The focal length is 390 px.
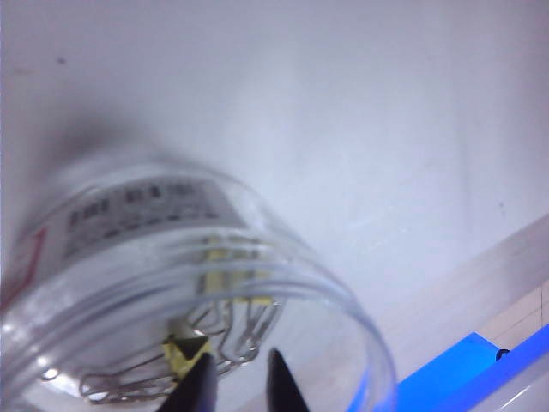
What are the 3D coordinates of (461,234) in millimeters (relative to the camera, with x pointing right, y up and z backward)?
(88, -14, -191)

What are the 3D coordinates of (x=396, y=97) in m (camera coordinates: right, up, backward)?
(0.043, 0.041, -0.145)

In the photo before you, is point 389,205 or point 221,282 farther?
point 389,205

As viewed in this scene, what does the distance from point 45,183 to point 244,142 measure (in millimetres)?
58

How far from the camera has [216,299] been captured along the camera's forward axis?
13.5 cm

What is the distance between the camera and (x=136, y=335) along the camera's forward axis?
130 mm

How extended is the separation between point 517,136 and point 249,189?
131mm

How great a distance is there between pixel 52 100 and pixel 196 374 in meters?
0.08

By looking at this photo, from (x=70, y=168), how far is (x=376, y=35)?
105 mm

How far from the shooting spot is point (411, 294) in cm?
19.4

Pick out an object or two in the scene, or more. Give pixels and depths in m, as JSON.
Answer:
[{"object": "yellow clip", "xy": [184, 354], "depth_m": 0.133}]

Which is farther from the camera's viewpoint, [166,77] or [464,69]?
[464,69]

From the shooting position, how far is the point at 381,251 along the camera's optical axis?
0.17 m

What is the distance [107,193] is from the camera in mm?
116

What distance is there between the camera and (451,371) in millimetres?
412

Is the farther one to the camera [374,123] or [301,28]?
[374,123]

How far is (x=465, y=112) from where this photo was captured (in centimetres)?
16.2

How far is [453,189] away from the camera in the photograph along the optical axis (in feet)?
0.58
